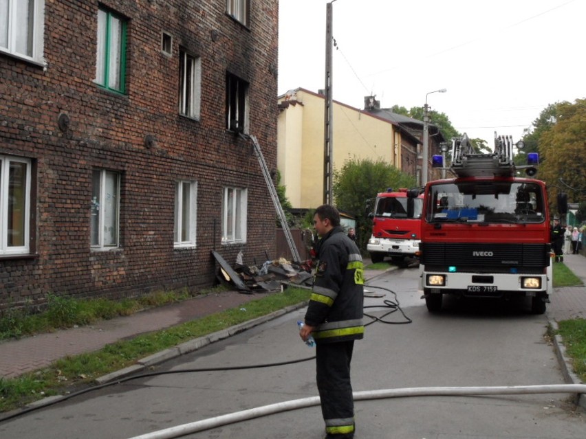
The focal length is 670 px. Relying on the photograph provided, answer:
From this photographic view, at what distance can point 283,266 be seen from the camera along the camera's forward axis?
18328mm

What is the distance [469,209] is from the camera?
11922mm

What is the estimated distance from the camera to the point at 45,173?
1065 centimetres

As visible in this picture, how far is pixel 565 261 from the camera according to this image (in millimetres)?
32156

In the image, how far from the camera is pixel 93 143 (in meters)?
11.8

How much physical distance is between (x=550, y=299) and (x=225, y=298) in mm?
7308

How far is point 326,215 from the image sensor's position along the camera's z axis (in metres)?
5.44

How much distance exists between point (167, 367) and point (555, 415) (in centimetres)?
456

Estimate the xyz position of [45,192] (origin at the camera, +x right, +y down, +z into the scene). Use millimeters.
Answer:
(-3958, -428, 10688)

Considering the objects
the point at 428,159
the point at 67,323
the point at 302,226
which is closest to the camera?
the point at 67,323

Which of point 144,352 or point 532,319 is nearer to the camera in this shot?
point 144,352

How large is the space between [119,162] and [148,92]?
1793mm

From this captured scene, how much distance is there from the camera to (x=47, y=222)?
423 inches

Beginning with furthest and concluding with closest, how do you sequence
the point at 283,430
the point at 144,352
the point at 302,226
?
the point at 302,226 > the point at 144,352 > the point at 283,430

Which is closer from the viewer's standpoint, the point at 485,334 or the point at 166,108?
the point at 485,334

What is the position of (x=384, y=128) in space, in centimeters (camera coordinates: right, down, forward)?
(621, -618, 4525)

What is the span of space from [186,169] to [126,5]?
3743mm

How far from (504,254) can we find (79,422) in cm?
787

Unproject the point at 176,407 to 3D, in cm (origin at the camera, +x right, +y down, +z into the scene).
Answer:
(-111, 178, 636)

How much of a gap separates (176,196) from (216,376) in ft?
25.6

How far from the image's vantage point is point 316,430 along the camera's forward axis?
18.0 feet

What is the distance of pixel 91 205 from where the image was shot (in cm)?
1189

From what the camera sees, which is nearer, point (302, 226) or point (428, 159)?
point (302, 226)
